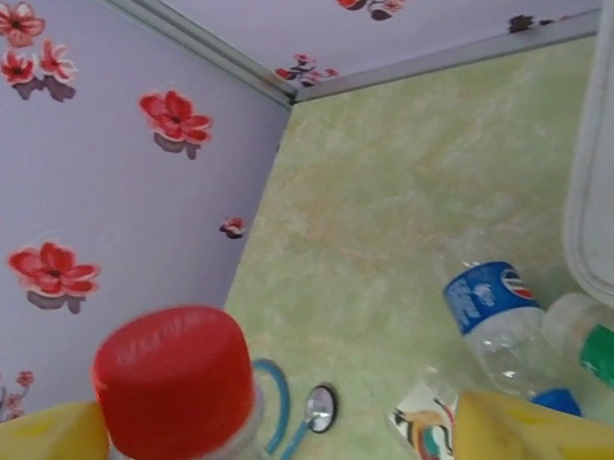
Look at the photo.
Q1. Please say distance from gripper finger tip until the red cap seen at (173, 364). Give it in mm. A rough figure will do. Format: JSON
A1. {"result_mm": 22}

